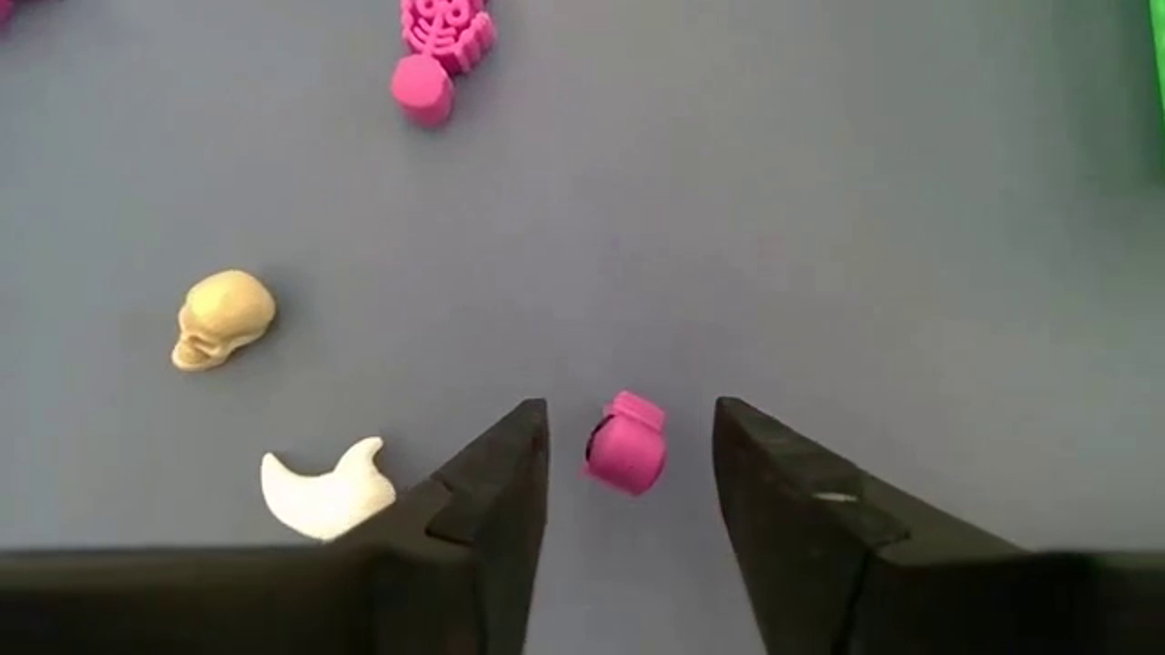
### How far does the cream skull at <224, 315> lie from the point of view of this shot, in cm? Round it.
It's about 12 centimeters away.

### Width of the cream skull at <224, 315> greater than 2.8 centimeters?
no

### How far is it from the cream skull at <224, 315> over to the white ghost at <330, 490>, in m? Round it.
Roughly 0.04 meters.

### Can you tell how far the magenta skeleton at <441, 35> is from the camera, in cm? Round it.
12 centimeters.

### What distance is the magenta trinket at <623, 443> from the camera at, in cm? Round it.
Estimated at 10 centimeters.

